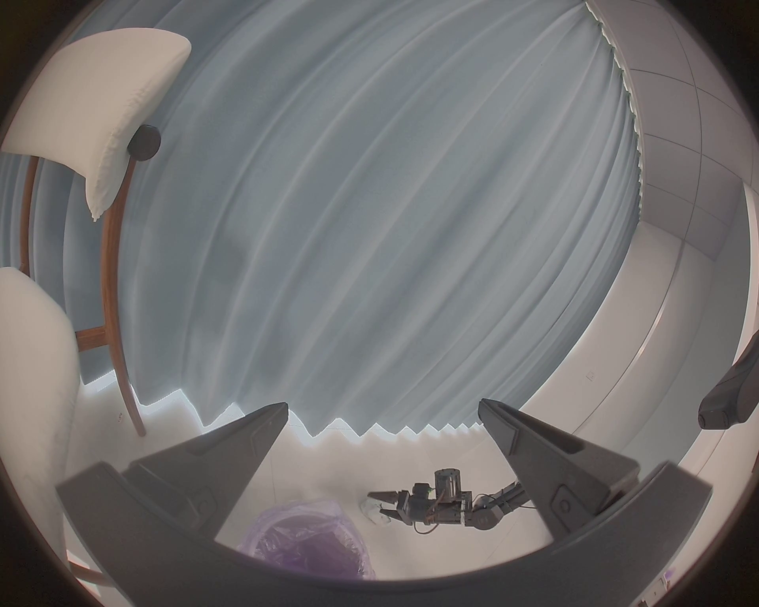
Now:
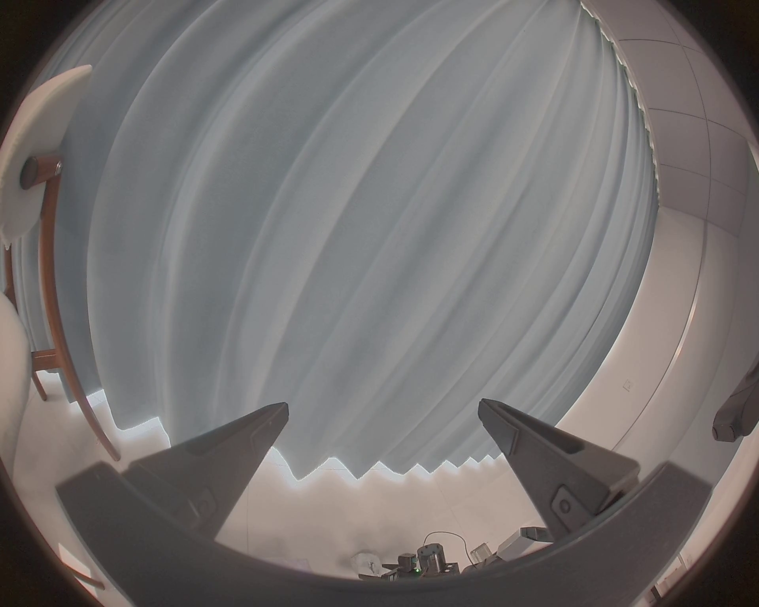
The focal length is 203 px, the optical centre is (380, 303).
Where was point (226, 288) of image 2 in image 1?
[281, 271]
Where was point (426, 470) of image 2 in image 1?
[413, 431]
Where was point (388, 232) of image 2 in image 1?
[411, 238]
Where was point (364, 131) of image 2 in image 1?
[410, 166]
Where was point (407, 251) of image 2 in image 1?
[422, 253]
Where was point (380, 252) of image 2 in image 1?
[402, 252]
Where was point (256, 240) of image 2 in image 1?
[312, 235]
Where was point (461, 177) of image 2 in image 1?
[467, 201]
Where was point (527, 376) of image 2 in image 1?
[498, 355]
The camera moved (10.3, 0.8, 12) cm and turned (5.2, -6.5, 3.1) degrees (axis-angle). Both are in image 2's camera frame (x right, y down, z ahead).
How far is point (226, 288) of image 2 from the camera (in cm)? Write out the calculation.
Same point in image 1: (281, 271)
Lens distortion: too large to triangulate
Estimated depth ≈ 29.4 cm
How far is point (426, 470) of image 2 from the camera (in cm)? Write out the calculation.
Same point in image 1: (413, 431)
Lens distortion: too large to triangulate
Estimated depth ≈ 73.4 cm
